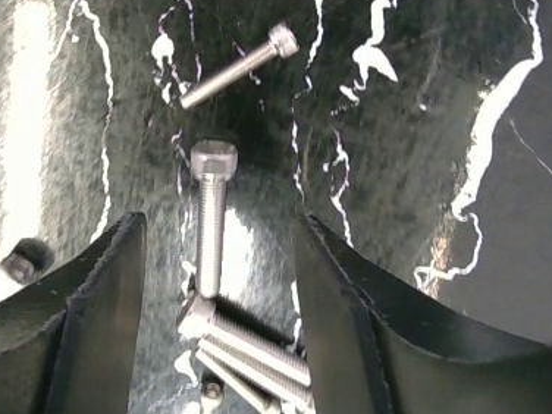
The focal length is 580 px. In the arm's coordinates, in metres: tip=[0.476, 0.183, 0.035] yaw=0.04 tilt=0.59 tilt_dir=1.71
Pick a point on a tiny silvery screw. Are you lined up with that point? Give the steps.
Tiny silvery screw: at (282, 44)
Spot straight below the gripper: (222, 200)
Gap right in the image ≈ 0.017 m
Gap up in the image ≈ 0.044 m
Image right, in the arm's axes = (cos(yaw), sin(yaw)) = (cos(0.04), sin(0.04)) = (0.999, 0.040)
Image up, in the arm's axes = (-sin(yaw), cos(yaw)) = (-0.040, 0.999)
Move = gap right · image right + gap up · image up = 0.017 · (0.999, 0.040) + 0.044 · (-0.040, 0.999) = (0.015, 0.045) m
Goal = tip + move = (0.476, 0.183) + (0.015, 0.045) = (0.491, 0.228) m
Length of the move = √(0.015² + 0.045²) = 0.047 m
Lined up (within 0.02 m)? 0.047 ≥ 0.02, so no
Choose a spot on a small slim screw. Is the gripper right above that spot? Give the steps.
Small slim screw: at (200, 320)
Spot straight below the gripper: (222, 200)
Gap right in the image ≈ -0.007 m
Gap up in the image ≈ -0.039 m
Image right, in the arm's axes = (cos(yaw), sin(yaw)) = (cos(0.04), sin(0.04)) = (0.999, 0.040)
Image up, in the arm's axes = (-sin(yaw), cos(yaw)) = (-0.040, 0.999)
Move = gap right · image right + gap up · image up = -0.007 · (0.999, 0.040) + (-0.039) · (-0.040, 0.999) = (-0.005, -0.039) m
Goal = tip + move = (0.476, 0.183) + (-0.005, -0.039) = (0.471, 0.144) m
Length of the move = √((-0.005)² + (-0.039)²) = 0.039 m
Lined up (within 0.02 m)? 0.039 ≥ 0.02, so no
